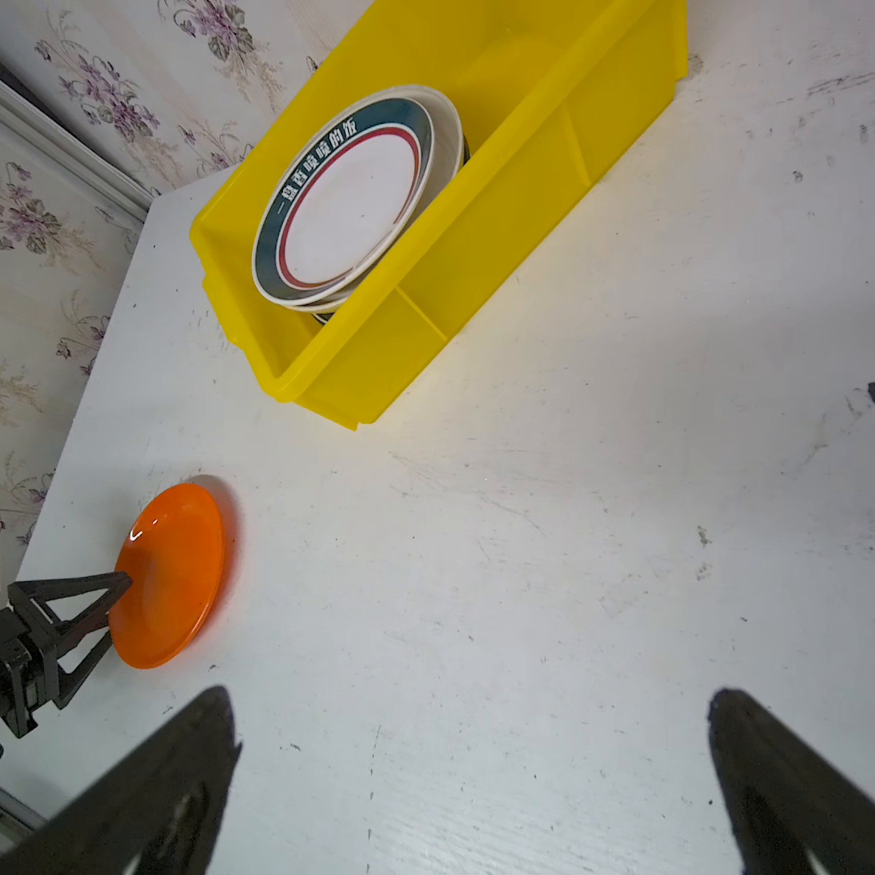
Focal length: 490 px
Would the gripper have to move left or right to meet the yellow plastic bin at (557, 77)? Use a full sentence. Relative to the gripper, the yellow plastic bin at (557, 77) is on the right.
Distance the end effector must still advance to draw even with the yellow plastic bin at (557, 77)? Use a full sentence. The gripper's remaining advance to be level with the yellow plastic bin at (557, 77) is 0.283 m.
